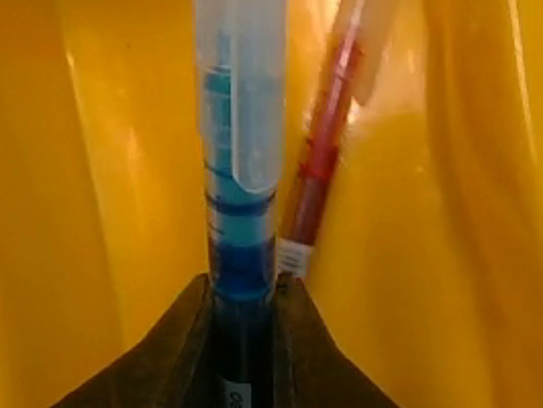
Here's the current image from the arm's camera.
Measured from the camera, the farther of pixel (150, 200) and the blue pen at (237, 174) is pixel (150, 200).
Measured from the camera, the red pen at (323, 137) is 21 centimetres away.
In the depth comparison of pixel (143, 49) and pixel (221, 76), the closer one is pixel (221, 76).
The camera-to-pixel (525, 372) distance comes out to 17 centimetres.
